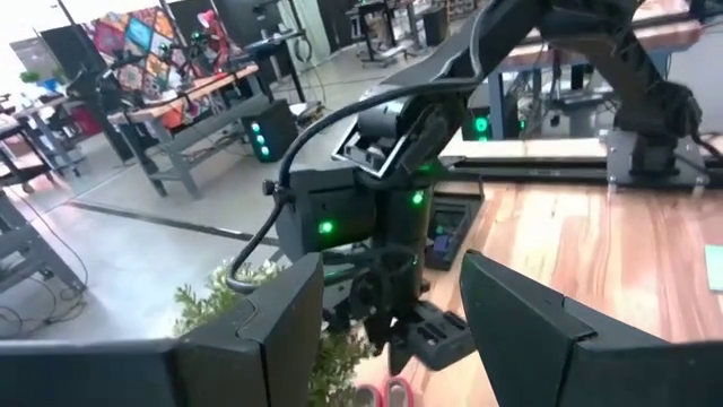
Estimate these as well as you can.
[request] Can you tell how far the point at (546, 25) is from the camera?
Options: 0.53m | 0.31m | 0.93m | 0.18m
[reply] 0.31m
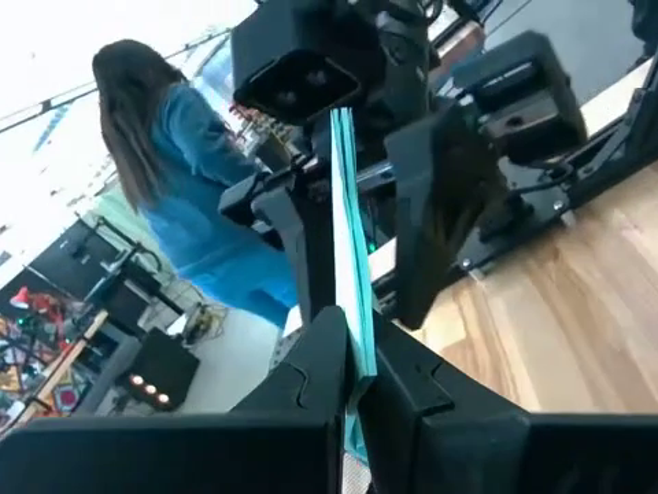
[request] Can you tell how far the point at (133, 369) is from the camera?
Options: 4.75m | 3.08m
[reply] 3.08m
